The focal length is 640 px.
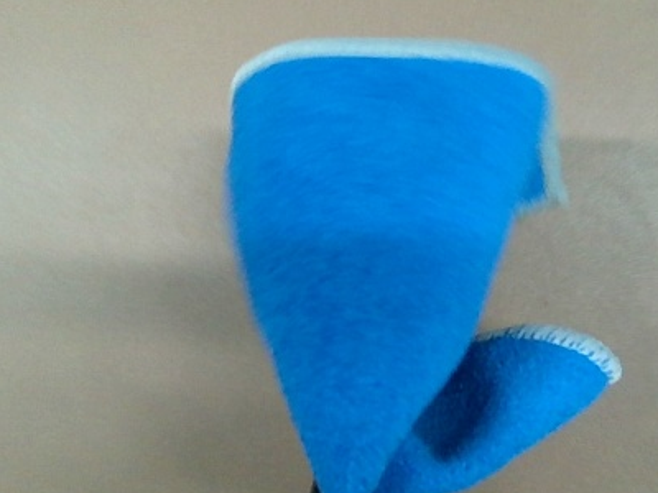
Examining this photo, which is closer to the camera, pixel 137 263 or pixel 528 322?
pixel 528 322

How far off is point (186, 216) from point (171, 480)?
0.406ft

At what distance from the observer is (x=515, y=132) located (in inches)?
6.27

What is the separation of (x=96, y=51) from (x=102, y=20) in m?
0.015

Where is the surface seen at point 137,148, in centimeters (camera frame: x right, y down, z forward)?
(-8.8, -4.5, 30.8)

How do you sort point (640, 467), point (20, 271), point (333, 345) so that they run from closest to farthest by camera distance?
1. point (333, 345)
2. point (640, 467)
3. point (20, 271)

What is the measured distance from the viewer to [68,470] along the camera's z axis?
1.034 feet

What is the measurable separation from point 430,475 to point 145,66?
0.239 metres

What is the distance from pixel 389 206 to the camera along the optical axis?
0.135m

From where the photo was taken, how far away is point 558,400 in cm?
15.1

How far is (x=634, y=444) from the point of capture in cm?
25.7

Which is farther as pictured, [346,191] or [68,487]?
[68,487]

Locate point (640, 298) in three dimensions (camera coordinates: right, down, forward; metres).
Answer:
(0.132, 0.022, 0.256)

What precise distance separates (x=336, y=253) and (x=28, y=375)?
9.75 inches

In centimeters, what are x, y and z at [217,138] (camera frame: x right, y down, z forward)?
(-5.0, -4.9, 29.9)

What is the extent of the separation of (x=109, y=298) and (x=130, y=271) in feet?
0.055

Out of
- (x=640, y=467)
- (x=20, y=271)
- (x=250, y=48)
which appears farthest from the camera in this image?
(x=20, y=271)

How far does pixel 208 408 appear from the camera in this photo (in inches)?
11.76

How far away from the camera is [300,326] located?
0.127 metres

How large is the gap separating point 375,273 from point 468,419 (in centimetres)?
4.9

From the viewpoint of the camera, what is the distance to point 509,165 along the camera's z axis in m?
0.155

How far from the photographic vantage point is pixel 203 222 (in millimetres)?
300
